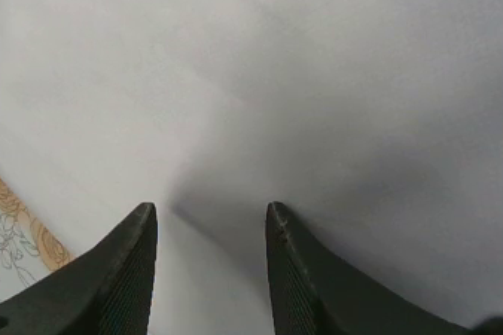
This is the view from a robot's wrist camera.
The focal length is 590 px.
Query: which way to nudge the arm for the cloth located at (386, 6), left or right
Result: right
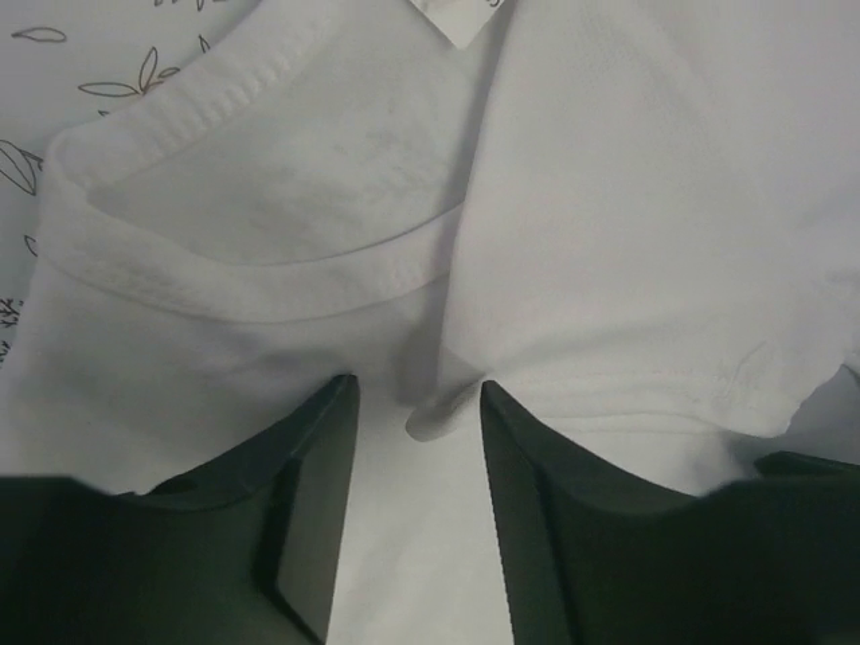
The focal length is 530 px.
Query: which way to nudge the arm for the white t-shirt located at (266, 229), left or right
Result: left
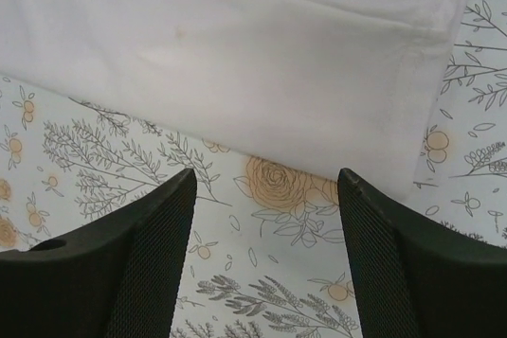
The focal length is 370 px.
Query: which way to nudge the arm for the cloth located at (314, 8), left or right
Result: right
